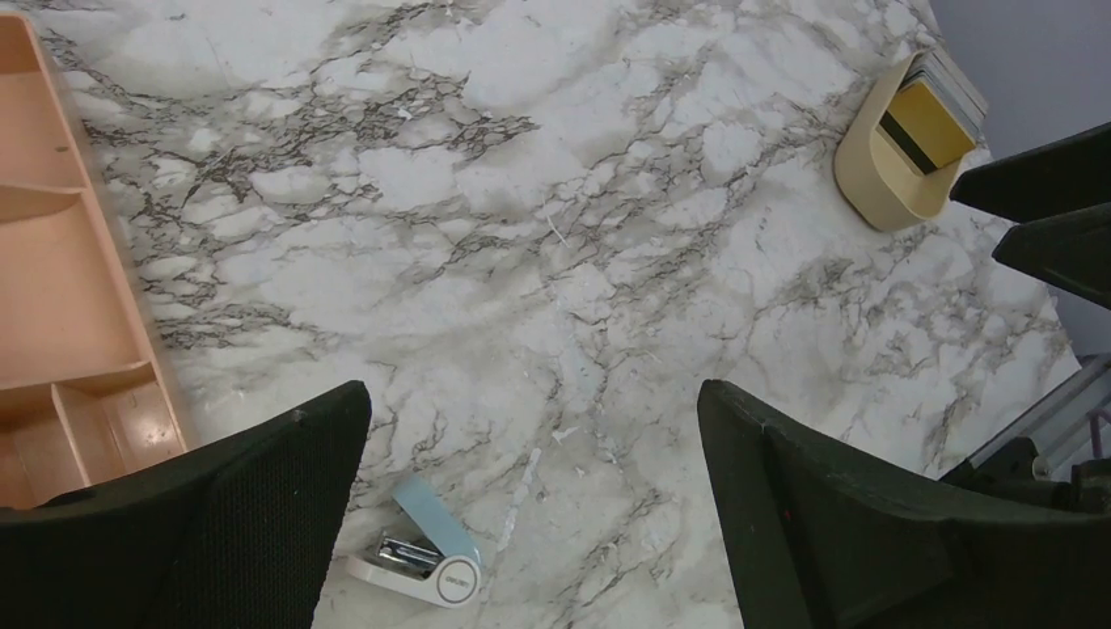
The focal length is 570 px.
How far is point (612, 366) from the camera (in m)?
0.381
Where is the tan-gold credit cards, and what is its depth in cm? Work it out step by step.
Pixel: (930, 121)
Edges: (896, 95), (952, 162)
Apparent size = √((952 - 896)² + (162 - 95)²) = 87 px
Actual size ≈ 8.5 cm
Depth = focal length × actual size / apparent size = 570 × 8.5 / 87 = 55.7 cm
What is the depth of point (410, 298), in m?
0.333
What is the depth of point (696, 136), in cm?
45.3
